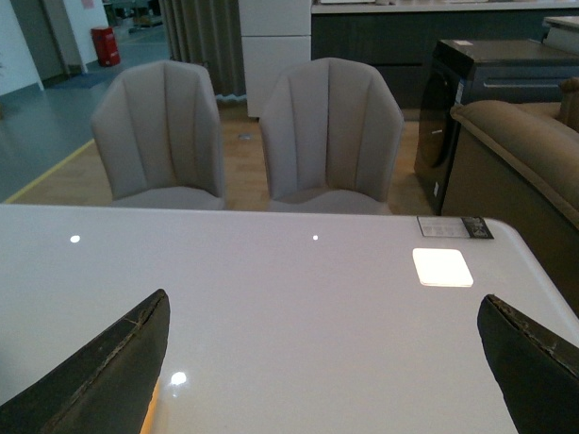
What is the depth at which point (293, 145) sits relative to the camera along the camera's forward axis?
1309 mm

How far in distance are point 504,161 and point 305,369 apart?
122.3 cm

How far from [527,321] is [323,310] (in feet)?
1.68

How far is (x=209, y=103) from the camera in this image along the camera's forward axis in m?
1.25

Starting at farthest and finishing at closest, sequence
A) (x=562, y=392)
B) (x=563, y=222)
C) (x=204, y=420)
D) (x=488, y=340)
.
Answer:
(x=563, y=222), (x=204, y=420), (x=488, y=340), (x=562, y=392)

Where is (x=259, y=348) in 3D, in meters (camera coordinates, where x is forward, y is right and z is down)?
(0.520, -0.041, 0.183)

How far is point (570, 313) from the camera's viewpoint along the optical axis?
573 millimetres

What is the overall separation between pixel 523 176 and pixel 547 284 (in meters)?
0.69

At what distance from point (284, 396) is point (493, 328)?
0.42m

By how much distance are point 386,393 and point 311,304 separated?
0.18m

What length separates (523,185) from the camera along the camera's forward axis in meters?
1.24

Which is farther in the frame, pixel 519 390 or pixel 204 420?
pixel 204 420

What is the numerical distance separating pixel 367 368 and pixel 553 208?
0.94m

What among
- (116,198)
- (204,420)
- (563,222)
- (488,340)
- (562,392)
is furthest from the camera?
(116,198)

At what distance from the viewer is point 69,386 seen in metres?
0.07

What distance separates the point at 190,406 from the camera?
0.44 metres

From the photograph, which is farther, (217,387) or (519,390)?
(217,387)

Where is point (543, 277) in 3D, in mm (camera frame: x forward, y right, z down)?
(646, 445, 106)

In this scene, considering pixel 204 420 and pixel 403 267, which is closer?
pixel 204 420

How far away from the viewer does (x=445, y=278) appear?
646 mm

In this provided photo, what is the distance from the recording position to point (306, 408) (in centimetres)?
44.5

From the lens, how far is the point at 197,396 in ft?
1.49

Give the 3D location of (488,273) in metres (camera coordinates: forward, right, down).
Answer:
(0.657, 0.353, 0.099)
